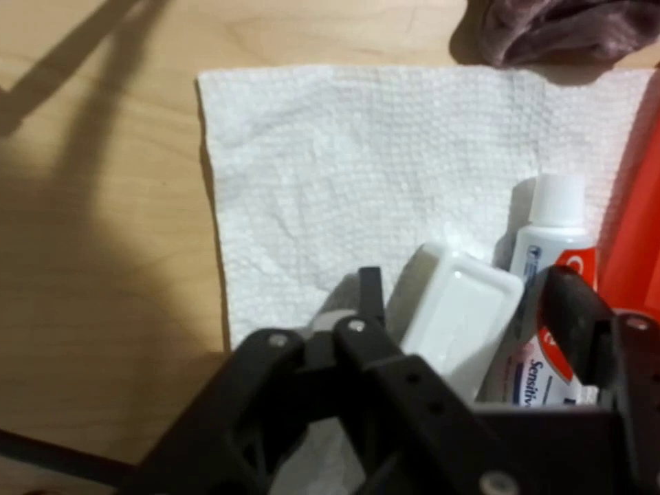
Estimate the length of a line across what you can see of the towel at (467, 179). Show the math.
Actual size ≈ 14.9 cm
Opposite edges: (215, 210), (638, 158)
Apparent size = √((638 − 215)² + (210 − 158)²) = 426 px
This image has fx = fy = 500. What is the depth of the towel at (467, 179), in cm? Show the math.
Depth = focal length × actual size ÷ apparent size = 500 × 14.9 ÷ 426 = 17.5 cm
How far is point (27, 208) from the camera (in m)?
0.149
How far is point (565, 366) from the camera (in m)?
0.168
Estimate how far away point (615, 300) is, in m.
0.173
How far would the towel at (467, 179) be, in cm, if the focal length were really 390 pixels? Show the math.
Depth = focal length × actual size ÷ apparent size = 390 × 14.9 ÷ 426 = 13.6 cm
